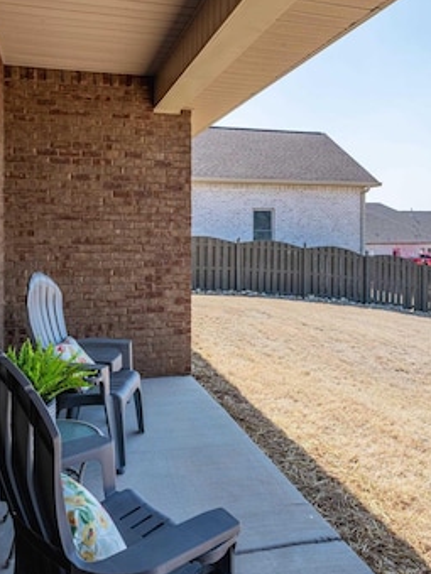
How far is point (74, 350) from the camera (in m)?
3.49
